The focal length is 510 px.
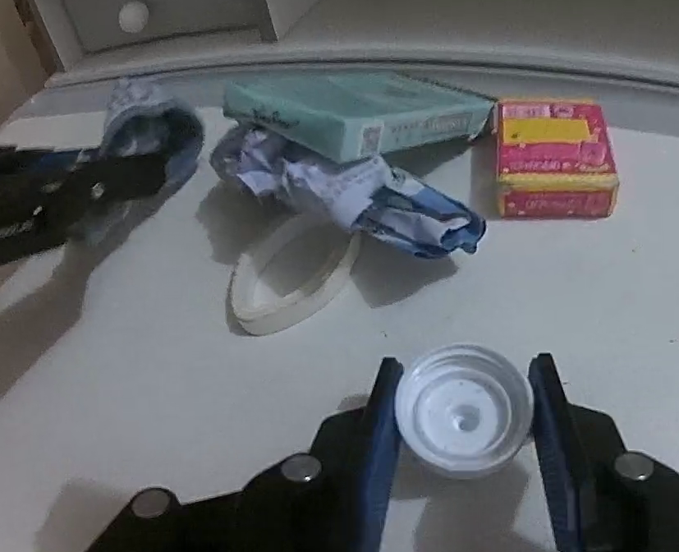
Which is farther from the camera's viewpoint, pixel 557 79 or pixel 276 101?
pixel 557 79

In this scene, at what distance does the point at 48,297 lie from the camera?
227 millimetres

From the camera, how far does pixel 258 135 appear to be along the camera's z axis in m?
0.157

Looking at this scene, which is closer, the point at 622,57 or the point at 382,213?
the point at 382,213

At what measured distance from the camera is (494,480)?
12.7cm

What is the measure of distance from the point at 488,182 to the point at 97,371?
0.178m

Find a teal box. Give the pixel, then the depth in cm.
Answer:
(357, 116), 13.9 cm

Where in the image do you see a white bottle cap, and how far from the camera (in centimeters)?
(465, 418), 10.4 centimeters

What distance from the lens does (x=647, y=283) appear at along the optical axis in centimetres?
14.6

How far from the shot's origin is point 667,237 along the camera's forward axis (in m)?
0.154

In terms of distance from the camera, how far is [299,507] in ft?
0.235

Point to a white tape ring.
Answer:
(291,272)

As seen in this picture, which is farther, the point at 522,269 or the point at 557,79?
the point at 557,79

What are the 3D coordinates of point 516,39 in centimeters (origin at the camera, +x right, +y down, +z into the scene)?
(9.5, -13.7, 25.4)

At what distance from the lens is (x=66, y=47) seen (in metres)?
0.403

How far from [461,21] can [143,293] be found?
0.783ft

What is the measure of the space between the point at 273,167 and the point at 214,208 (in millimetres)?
81

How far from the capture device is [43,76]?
425 mm

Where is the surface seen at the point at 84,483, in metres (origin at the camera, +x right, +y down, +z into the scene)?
(-0.100, 0.076, 0.162)

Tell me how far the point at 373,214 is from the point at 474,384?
64mm

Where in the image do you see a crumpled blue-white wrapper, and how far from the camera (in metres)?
(343, 189), 0.143 metres
